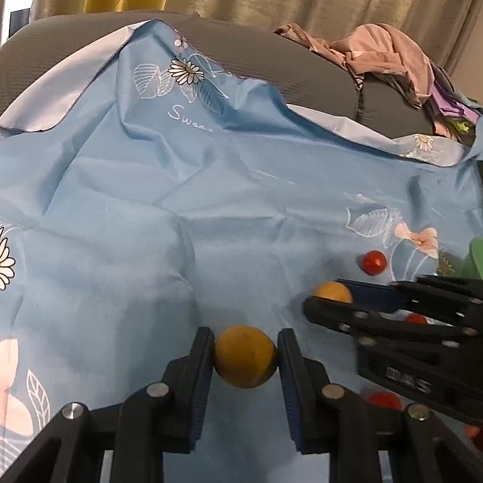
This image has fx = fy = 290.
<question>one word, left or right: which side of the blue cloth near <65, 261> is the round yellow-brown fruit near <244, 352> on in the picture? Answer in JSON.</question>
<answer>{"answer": "right"}</answer>
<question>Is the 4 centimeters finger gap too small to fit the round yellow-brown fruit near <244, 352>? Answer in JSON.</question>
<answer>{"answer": false}</answer>
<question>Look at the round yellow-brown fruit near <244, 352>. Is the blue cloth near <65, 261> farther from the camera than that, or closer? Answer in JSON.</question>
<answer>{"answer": "farther"}</answer>
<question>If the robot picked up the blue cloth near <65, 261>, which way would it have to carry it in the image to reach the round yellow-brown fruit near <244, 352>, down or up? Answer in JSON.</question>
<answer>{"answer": "down"}</answer>
